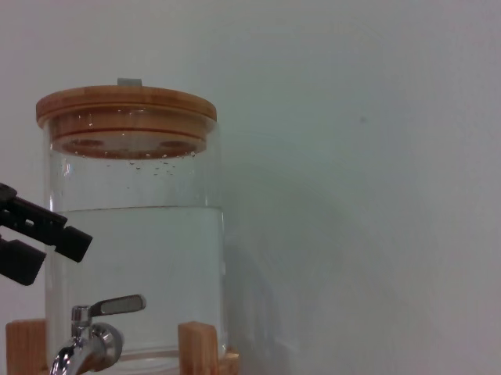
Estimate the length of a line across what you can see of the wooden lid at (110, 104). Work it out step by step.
Physical span ≈ 13.6 cm
Endpoints: (36, 107), (208, 101)
Span in pixels = √((208 - 36)² + (107 - 101)²) = 172 px
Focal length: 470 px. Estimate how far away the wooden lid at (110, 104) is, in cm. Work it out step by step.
Depth = focal length × physical span / span in pixels = 470 × 13.6 / 172 = 37.2 cm
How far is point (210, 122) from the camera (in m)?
0.416
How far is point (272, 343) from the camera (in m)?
0.495
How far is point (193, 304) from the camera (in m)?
0.368
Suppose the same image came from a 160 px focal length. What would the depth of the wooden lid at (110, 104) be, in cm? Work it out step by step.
Depth = focal length × physical span / span in pixels = 160 × 13.6 / 172 = 12.7 cm
